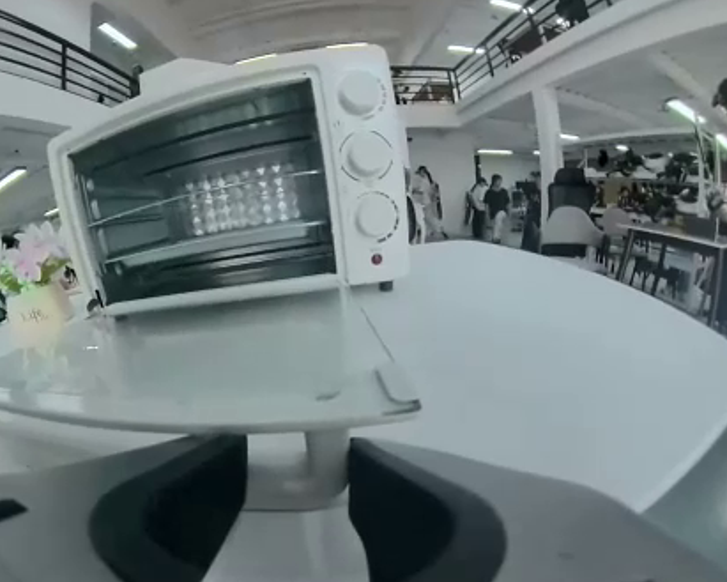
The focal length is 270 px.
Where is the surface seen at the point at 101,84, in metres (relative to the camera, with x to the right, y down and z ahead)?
(-3.580, -3.214, 2.146)

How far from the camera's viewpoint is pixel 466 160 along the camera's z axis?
6843mm

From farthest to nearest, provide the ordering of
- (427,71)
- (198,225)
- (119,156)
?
(427,71) → (198,225) → (119,156)

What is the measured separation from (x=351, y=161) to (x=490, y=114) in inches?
235.15

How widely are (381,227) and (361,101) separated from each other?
0.420 ft

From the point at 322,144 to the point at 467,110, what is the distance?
20.527 ft

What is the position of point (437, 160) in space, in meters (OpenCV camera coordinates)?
(1.986, -3.303, 6.613)

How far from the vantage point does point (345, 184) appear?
26.8cm

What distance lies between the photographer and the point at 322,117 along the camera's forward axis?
0.250 meters

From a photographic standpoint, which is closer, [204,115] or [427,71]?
[204,115]

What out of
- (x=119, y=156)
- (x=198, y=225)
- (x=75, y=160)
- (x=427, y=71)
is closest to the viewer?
(x=75, y=160)

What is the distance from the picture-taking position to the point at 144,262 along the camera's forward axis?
281mm

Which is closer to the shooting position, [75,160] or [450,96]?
[75,160]

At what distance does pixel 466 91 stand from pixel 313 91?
6.882m

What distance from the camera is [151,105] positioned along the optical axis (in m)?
0.200

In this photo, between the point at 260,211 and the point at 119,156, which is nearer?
the point at 119,156

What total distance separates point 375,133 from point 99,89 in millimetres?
5268

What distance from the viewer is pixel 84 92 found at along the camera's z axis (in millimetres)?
1918

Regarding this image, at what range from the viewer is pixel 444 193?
22.639 feet

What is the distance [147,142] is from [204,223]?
0.239 m

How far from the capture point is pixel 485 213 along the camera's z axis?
22.096 ft

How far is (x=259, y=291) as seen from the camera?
278 mm

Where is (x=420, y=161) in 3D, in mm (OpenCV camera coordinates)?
(1500, -3196, 6497)
